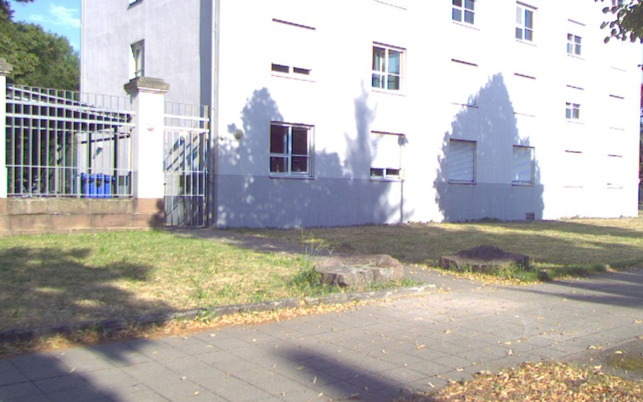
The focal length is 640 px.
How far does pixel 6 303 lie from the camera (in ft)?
22.2

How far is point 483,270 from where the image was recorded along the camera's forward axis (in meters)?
10.3

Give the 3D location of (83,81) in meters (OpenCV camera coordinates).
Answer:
(-8.97, -4.34, 24.52)

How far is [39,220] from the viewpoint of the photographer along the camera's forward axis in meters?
13.8

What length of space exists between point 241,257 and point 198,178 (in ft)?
22.5

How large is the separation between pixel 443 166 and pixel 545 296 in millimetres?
14130

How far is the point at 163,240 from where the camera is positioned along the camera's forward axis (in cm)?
1246

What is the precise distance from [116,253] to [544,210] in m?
19.6

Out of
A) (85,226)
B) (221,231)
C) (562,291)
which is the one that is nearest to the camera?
(562,291)

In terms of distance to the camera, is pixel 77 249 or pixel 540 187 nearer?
pixel 77 249

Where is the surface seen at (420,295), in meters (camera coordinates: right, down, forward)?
(1.23, 1.12, 7.89)

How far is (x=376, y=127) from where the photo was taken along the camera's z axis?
20.0 meters

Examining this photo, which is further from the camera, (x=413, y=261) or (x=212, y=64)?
(x=212, y=64)

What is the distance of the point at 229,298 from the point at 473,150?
17.3 metres

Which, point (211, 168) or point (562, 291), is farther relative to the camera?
point (211, 168)

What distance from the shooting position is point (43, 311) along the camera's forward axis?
21.2ft

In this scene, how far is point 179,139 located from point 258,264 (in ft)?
30.8

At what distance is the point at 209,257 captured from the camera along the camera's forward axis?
10.7 m

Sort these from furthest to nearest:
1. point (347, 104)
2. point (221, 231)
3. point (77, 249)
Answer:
1. point (347, 104)
2. point (221, 231)
3. point (77, 249)

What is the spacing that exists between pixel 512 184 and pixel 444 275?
51.5 ft

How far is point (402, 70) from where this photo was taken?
68.5 feet

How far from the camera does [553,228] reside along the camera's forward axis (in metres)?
19.4

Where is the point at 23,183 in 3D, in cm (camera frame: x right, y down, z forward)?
(-725, -41, 1588)
